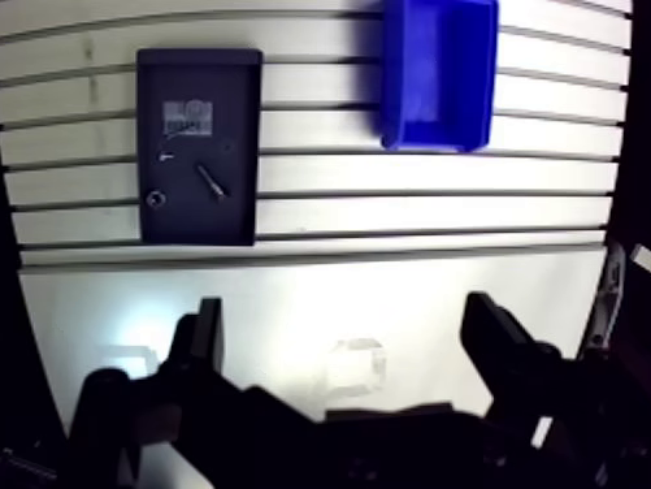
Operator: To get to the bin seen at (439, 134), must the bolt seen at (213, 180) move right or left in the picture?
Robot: right
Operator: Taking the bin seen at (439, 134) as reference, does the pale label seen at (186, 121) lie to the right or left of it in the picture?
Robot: left
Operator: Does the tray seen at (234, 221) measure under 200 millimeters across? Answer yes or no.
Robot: yes
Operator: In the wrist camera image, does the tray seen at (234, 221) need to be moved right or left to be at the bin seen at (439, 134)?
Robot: right
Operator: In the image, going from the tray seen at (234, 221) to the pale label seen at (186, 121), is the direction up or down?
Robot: up
